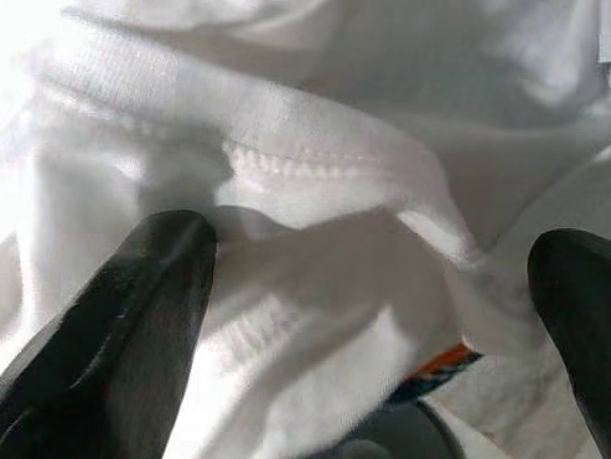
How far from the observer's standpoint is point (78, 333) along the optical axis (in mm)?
65

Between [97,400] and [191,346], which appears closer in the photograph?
[97,400]

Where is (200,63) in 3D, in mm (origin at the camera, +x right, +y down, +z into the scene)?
(-17, -28, 84)

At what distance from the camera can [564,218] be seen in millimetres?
112

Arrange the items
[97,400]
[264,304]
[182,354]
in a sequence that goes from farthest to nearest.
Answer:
[264,304] → [182,354] → [97,400]

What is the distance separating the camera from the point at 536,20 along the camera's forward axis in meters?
0.116

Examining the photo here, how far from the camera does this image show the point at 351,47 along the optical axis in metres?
0.101

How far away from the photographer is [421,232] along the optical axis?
9.4 centimetres

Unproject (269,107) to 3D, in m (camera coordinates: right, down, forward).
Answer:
(-0.006, -0.021, 0.086)

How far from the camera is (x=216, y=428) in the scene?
0.401ft

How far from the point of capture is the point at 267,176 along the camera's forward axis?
91mm

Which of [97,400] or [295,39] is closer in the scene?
[97,400]

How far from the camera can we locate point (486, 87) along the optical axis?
0.113 meters

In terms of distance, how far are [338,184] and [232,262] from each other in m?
0.031

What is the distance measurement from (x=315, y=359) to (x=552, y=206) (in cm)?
6.5

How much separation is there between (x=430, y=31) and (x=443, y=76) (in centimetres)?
1.0

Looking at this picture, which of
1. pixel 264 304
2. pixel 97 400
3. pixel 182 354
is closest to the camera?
pixel 97 400

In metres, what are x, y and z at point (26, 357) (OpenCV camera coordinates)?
(-0.034, 0.015, 0.064)

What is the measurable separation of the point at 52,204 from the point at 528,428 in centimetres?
72.2

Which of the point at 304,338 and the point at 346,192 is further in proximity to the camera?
the point at 304,338

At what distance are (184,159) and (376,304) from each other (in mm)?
54

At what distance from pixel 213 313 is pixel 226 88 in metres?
0.049

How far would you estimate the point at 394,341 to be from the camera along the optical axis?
11.7cm
